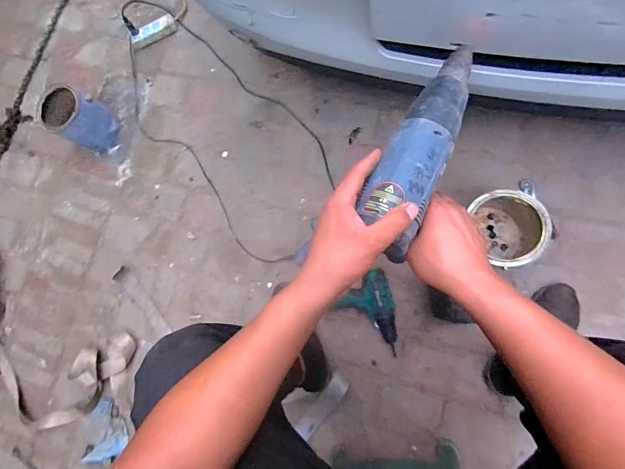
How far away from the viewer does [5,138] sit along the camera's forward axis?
3.721ft

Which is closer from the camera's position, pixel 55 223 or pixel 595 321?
pixel 595 321

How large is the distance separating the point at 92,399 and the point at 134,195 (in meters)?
0.634

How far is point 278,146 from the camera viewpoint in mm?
944

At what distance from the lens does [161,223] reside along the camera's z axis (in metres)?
1.032

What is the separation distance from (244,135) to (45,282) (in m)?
0.825

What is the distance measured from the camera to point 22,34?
1.167 metres

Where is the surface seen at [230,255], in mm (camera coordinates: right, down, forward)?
(-239, 60, 945)

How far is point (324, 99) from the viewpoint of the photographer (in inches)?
36.56

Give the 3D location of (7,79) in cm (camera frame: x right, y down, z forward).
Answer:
(-109.5, -55.7, 117.2)

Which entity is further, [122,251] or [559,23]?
[122,251]

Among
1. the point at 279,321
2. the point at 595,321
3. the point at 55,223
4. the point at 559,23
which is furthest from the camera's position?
the point at 55,223

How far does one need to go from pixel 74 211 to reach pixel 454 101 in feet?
3.876

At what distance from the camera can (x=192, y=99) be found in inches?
40.31

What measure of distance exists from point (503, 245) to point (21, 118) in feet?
5.286

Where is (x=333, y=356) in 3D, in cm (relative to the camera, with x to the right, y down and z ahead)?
(5.4, 31.0, 83.0)

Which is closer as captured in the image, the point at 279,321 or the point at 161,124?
the point at 279,321

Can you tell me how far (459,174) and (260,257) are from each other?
1.996 ft

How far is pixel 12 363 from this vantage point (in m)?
1.053

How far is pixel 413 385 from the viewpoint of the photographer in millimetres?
805

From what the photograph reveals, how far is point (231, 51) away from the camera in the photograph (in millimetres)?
1011

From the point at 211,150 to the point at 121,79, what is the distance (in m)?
0.421

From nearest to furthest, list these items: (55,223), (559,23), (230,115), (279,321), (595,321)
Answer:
1. (279,321)
2. (559,23)
3. (595,321)
4. (230,115)
5. (55,223)
